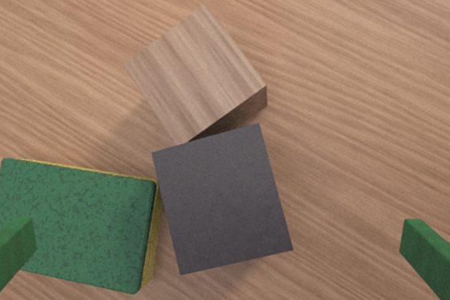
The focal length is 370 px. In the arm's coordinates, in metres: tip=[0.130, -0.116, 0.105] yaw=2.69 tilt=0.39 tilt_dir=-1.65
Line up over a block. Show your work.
Block: pixel (221, 200)
Spot straight below the gripper: (232, 217)
Error right in the image ≈ -0.004 m
Error up in the image ≈ 0.007 m
Image right, in the arm's axes = (cos(yaw), sin(yaw)) = (cos(2.69), sin(2.69)) = (-0.900, 0.436)
Image up, in the arm's axes = (-sin(yaw), cos(yaw)) = (-0.436, -0.900)
Move = error right × image right + error up × image up = -0.004 × (-0.900, 0.436) + 0.007 × (-0.436, -0.900) = (0.001, -0.008) m
Target = tip + move = (0.130, -0.116) + (0.001, -0.008) = (0.131, -0.124) m
Length of the move = √(0.001² + (-0.008)²) = 0.008 m
Already lined up (within 0.02 m)? 0.008 < 0.02, so yes
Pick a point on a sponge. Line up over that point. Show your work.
Sponge: pixel (82, 222)
Spot straight below the gripper: (232, 217)
Error right in the image ≈ -0.082 m
Error up in the image ≈ -0.008 m
Image right, in the arm's axes = (cos(yaw), sin(yaw)) = (cos(2.69), sin(2.69)) = (-0.900, 0.436)
Image up, in the arm's axes = (-sin(yaw), cos(yaw)) = (-0.436, -0.900)
Move = error right × image right + error up × image up = -0.082 × (-0.900, 0.436) + (-0.008) × (-0.436, -0.900) = (0.077, -0.029) m
Target = tip + move = (0.130, -0.116) + (0.077, -0.029) = (0.207, -0.145) m
Length of the move = √(0.077² + (-0.029)²) = 0.082 m
Already lined up (within 0.02 m)? 0.082 ≥ 0.02, so no
